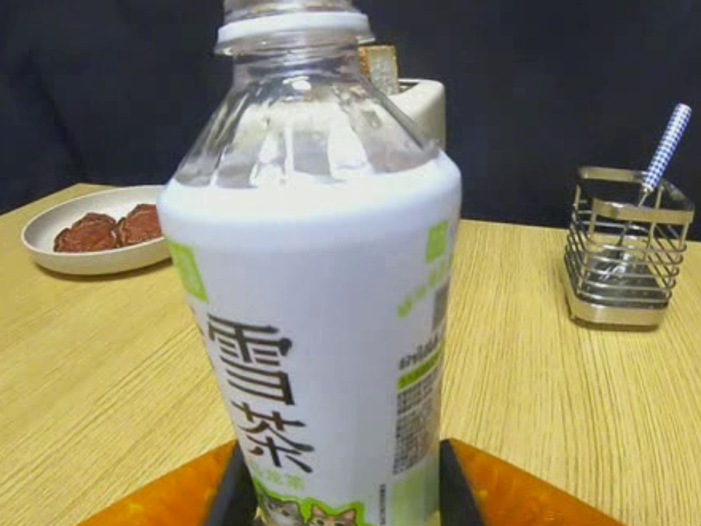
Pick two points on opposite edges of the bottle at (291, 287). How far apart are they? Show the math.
Actual size ≈ 4.6 cm
Edges: (182, 282), (446, 296)
Apparent size = √((446 − 182)² + (296 − 282)²) = 264 px
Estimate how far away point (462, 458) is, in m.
0.13
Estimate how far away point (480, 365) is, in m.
0.27
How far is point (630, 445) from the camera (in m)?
0.20
